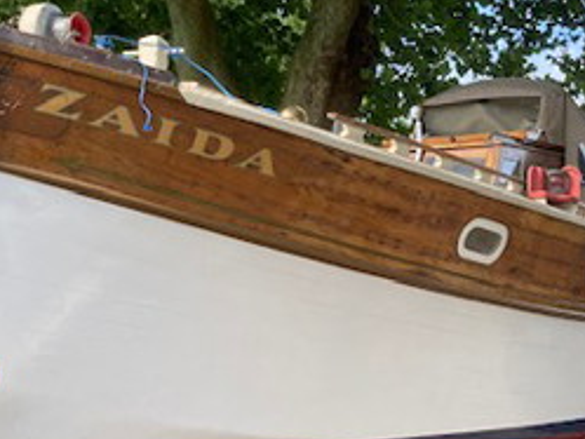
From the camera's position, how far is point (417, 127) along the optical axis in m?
7.48

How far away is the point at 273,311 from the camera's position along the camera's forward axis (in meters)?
3.79

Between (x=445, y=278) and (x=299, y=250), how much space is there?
779 millimetres

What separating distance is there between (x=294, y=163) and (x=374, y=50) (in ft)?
21.2

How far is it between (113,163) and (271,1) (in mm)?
8677

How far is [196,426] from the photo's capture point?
3.60m

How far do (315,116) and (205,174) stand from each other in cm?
570

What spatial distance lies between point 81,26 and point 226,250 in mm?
830

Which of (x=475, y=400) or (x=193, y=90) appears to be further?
(x=475, y=400)

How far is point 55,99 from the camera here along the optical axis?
3374 millimetres

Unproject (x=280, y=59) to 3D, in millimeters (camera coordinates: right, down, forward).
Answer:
(-121, -1687, 12088)

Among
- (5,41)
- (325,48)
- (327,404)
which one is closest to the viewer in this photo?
(5,41)

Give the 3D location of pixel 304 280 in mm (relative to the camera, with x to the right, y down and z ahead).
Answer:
(41, 211, 3879)

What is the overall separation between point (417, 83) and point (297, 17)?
1648 millimetres

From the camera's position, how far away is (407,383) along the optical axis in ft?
14.0

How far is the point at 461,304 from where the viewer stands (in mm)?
4460

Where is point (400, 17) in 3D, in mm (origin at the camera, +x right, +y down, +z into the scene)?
(1077, -1999, 11307)

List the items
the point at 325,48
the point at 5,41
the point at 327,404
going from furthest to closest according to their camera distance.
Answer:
1. the point at 325,48
2. the point at 327,404
3. the point at 5,41

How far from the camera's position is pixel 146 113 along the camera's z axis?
349cm

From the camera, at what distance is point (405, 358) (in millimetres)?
4245

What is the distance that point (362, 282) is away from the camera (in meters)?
4.05

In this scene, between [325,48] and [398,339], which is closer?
[398,339]

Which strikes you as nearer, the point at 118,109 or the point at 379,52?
the point at 118,109
